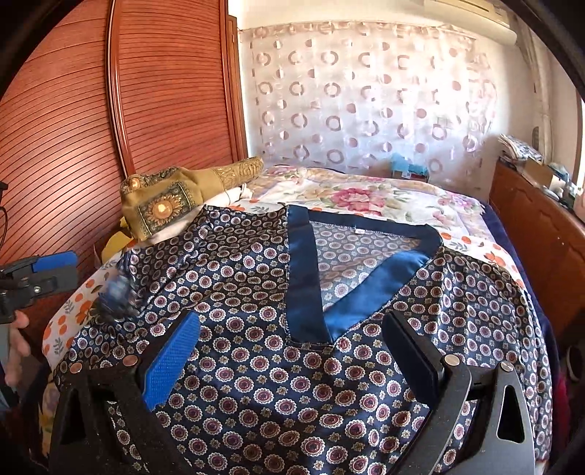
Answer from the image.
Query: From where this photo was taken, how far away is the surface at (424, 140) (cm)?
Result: The surface at (424, 140) sits about 145.6 centimeters away.
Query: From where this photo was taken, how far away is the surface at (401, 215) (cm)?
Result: The surface at (401, 215) sits about 90.7 centimeters away.
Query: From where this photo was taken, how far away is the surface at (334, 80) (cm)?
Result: The surface at (334, 80) sits about 148.2 centimeters away.
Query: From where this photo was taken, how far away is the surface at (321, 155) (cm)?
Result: The surface at (321, 155) sits about 193.5 centimeters away.
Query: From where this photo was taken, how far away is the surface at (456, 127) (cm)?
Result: The surface at (456, 127) sits about 124.5 centimeters away.
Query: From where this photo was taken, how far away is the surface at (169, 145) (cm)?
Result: The surface at (169, 145) sits about 85.5 centimeters away.
